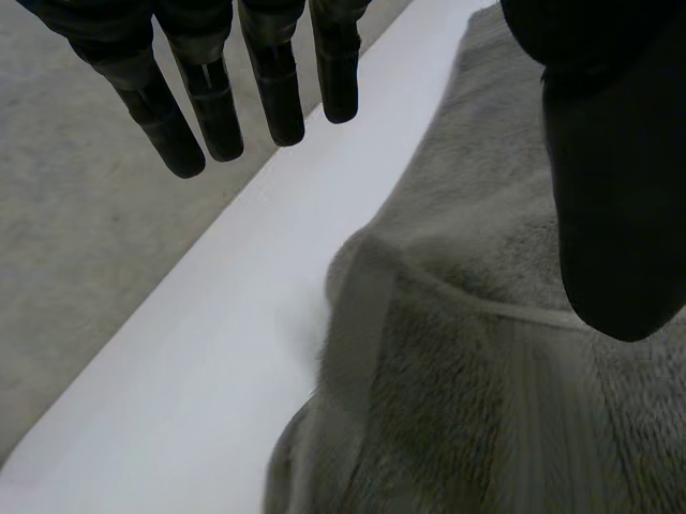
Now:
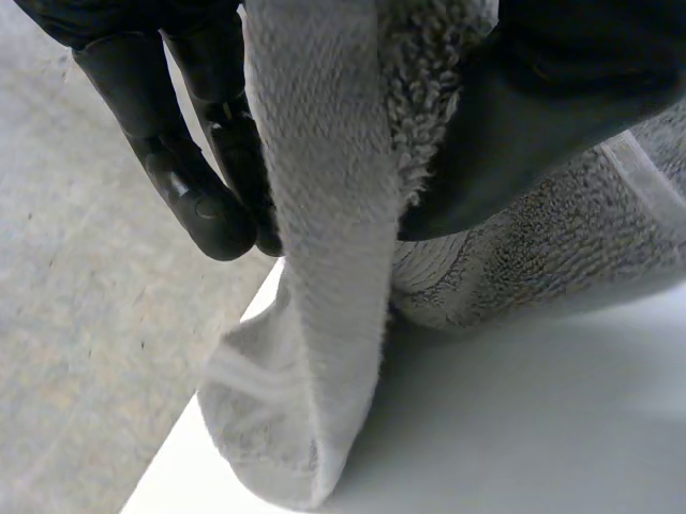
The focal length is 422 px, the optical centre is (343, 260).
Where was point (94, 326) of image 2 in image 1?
[63, 188]
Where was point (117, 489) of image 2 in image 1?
[77, 354]
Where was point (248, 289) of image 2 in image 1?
[237, 179]
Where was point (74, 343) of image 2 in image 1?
[38, 202]
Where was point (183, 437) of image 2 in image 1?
[153, 326]
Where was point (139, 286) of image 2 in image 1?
[118, 153]
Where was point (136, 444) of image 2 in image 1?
[100, 316]
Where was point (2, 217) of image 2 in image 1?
out of view
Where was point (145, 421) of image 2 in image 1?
[111, 295]
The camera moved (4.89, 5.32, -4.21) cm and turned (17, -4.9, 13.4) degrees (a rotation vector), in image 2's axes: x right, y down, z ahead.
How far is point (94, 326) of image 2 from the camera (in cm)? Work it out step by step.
Match in image 1: (63, 188)
Lens distortion: small
Corrected for the turn = (63, 188) rotated by (-17, 4.9, -13.4) degrees = (114, 374)
Disparity in y = 374 - 326 = 48 px
Pixels from centre = 374 - 260 = 114 px
Depth = (focal length · move down - pixels from centre · move ahead) / disparity = (422 · 5.32 - 114 · (-4.21)) / 48 = (2245.04 - (-479.94)) / 48 = 2724.98 / 48 = 56.8 cm
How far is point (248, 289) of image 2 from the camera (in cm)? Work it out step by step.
Match in image 1: (237, 179)
Lens distortion: small
Corrected for the turn = (237, 179) rotated by (-17, 4.9, -13.4) degrees = (274, 327)
Disparity in y = 327 - 289 = 38 px
Pixels from centre = 327 - 260 = 67 px
Depth = (focal length · move down - pixels from centre · move ahead) / disparity = (422 · 5.32 - 67 · (-4.21)) / 38 = (2245.04 - (-282.07)) / 38 = 2527.11 / 38 = 66.5 cm
